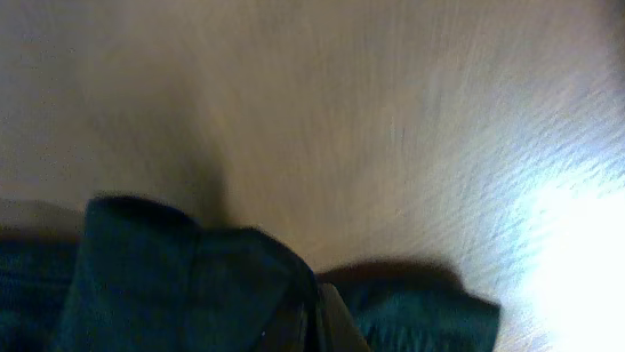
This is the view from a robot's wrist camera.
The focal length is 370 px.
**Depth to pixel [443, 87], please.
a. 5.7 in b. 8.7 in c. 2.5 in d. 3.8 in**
a.

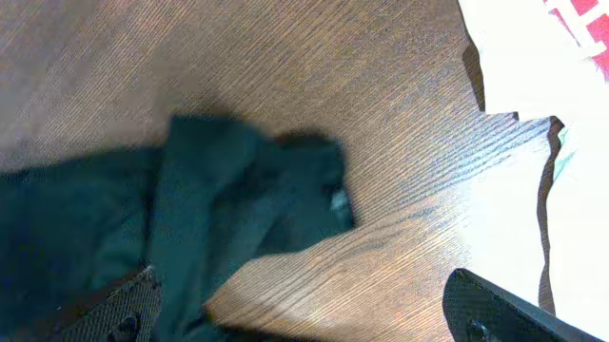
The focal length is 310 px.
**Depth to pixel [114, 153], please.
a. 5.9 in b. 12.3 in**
b.

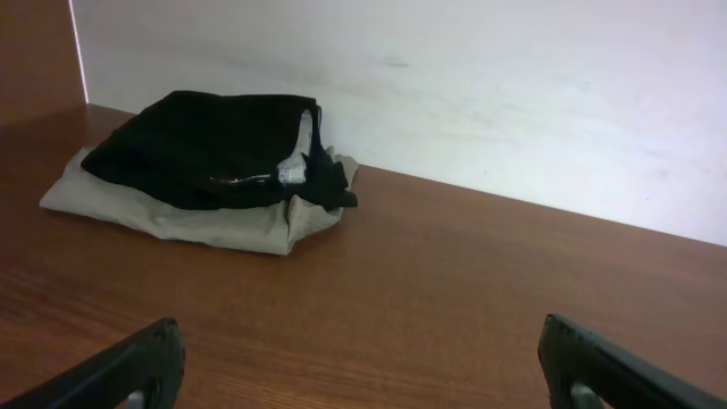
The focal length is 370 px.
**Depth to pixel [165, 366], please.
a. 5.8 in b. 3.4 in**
b.

